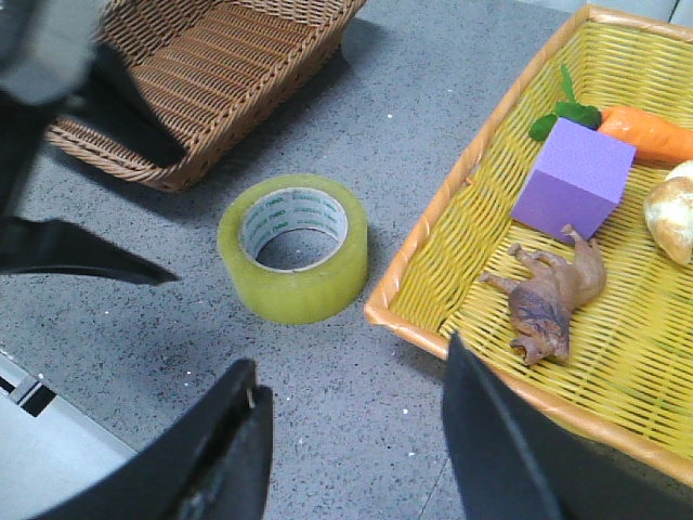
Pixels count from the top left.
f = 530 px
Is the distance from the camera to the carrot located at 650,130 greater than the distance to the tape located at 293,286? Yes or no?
yes
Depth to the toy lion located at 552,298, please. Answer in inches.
About 13.6 in from the camera.
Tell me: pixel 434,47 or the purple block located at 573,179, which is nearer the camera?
Going with the purple block located at 573,179.
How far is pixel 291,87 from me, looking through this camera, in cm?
Looks like 53.5 cm.
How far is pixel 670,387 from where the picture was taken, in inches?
It's 13.5 in away.
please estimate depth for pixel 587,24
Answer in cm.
About 48.9 cm from the camera.
